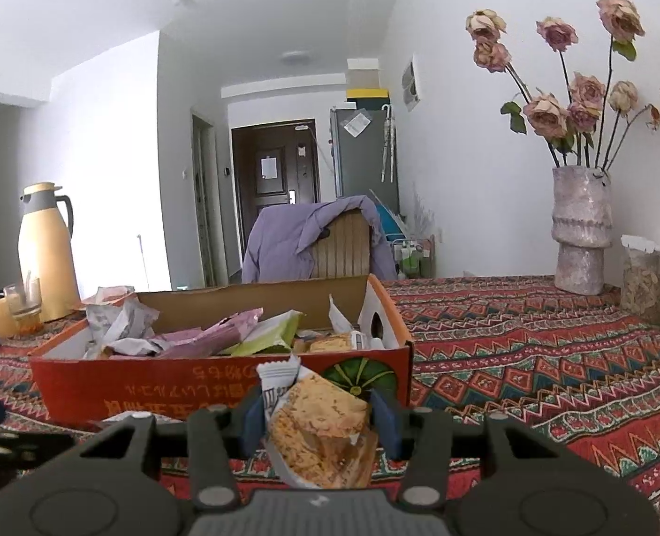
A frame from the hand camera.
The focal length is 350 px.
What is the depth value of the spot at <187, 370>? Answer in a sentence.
It's roughly 0.7 feet from the lens.
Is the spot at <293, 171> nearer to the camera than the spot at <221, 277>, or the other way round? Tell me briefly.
The spot at <221, 277>, by the look of it.
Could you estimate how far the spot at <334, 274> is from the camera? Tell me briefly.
About 4.1 feet from the camera.
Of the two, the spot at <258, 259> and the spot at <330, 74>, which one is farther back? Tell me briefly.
Farther: the spot at <330, 74>
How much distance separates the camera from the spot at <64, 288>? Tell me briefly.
Roughly 2.0 feet from the viewpoint.
